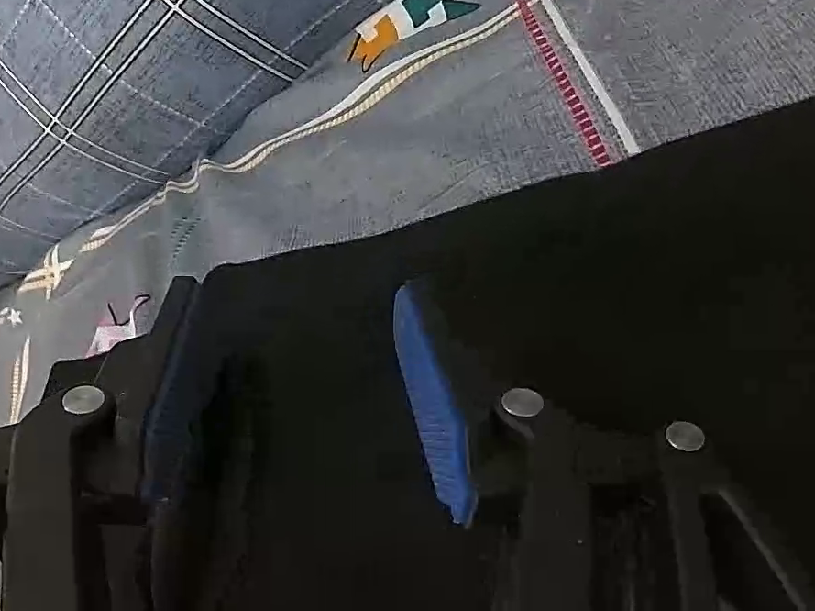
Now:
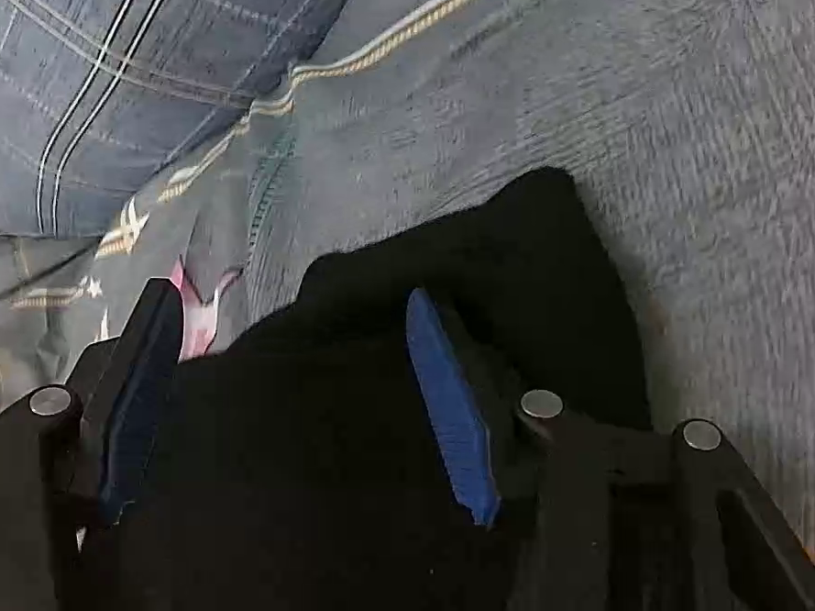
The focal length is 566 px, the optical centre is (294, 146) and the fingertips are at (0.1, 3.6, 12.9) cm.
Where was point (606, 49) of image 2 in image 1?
[406, 177]
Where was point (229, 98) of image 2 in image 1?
[148, 175]
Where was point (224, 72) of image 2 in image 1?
[147, 154]
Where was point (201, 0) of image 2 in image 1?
[137, 96]
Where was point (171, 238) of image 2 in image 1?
[92, 280]
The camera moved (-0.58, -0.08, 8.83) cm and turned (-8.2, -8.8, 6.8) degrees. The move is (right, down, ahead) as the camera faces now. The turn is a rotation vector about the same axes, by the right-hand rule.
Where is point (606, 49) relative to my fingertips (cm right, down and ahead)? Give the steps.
In image 1: (406, 177)
Lens distortion: too large to triangulate
Depth by eye ≈ 13.1 cm
Right of the camera ≈ 8.2 cm
Down from the camera ≈ -2.6 cm
From the fingertips = (right, down, depth) - fingertips = (8.2, -2.6, 13.1) - (0.1, 3.6, 12.9) = (8.1, -6.2, 0.2) cm
Between the fingers? no
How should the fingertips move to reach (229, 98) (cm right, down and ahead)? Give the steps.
In image 1: (148, 175)
Lens distortion: small
Corrected for the turn = (148, 175) rotated by (8.2, 8.8, -6.8) degrees = (237, 106)
Disparity in x = 237 - 229 = 8 px, too small to triangulate
Depth by eye ≈ 36.0 cm
Right of the camera = (x - centre x) * depth / focal length = (229 - 294) * 36.0 / 566 = -4.1 cm
Down from the camera = (y - centre y) * depth / focal length = (98 - 146) * 36.0 / 566 = -3.1 cm
From the fingertips = (right, down, depth) - fingertips = (-4.1, -3.1, 36.0) - (0.1, 3.6, 12.9) = (-4.2, -6.7, 23.1) cm
Between the fingers? no
